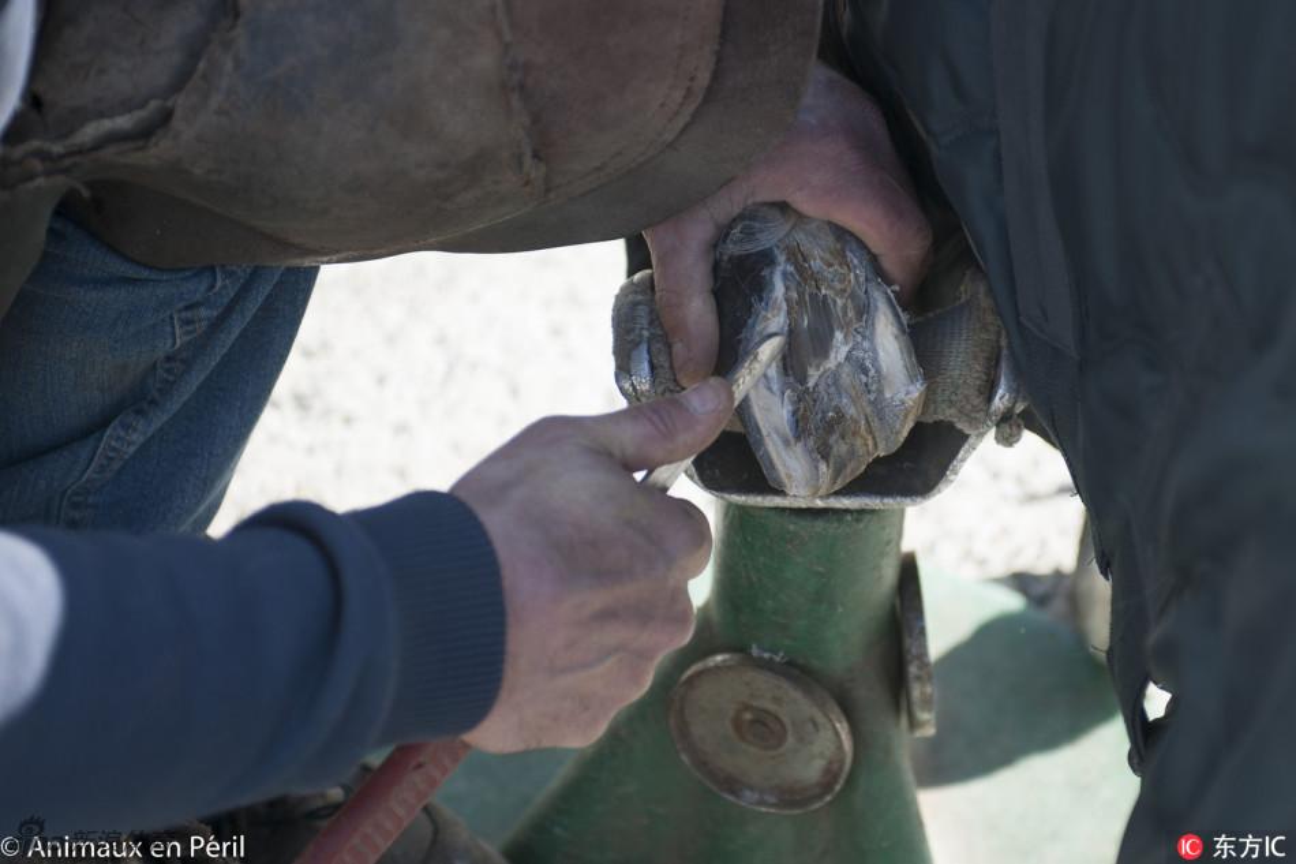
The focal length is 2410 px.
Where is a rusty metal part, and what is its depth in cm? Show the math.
Location: (760, 733)
Endpoints: (675, 685), (845, 780)
Apparent size = √((845 - 675)² + (780 - 685)²) = 195 px
Actual size ≈ 7.0 cm
Distance = focal length · actual size / apparent size = 2410 · 7.0 / 195 = 86.5 cm
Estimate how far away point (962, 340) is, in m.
0.747
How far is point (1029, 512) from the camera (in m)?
1.210
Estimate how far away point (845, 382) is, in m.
0.740
